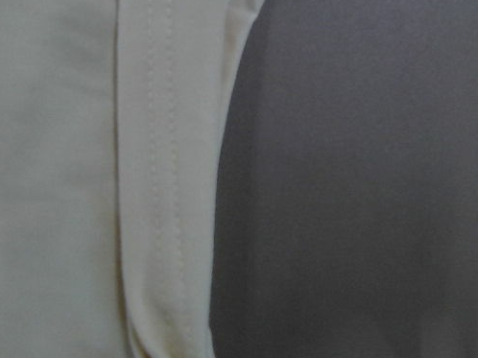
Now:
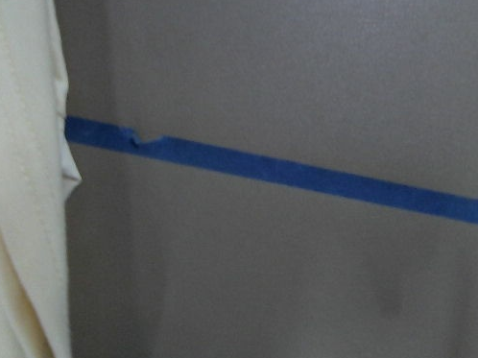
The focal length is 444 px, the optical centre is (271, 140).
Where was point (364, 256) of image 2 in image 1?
out of view
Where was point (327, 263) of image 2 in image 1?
out of view
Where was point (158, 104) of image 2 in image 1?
out of view
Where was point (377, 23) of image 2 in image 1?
out of view
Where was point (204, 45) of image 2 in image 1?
out of view
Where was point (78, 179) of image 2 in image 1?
out of view
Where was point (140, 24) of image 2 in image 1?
out of view
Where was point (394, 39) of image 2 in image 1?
out of view
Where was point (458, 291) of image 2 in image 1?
out of view
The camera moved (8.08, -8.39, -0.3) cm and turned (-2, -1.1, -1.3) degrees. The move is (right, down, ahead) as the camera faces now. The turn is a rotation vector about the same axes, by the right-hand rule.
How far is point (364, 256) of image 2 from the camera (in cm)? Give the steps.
Same point in image 1: out of view, so can't triangulate
Depth by eye ≈ 17.7 cm
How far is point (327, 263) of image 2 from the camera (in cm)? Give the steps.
Same point in image 1: out of view, so can't triangulate
Depth by eye ≈ 17.6 cm
